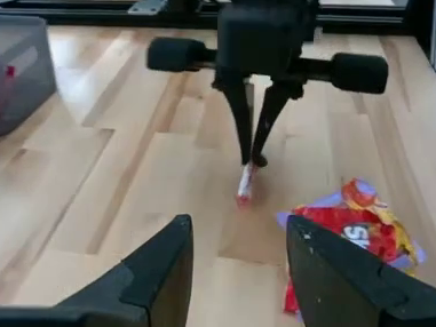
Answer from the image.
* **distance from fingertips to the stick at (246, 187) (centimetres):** 20.5
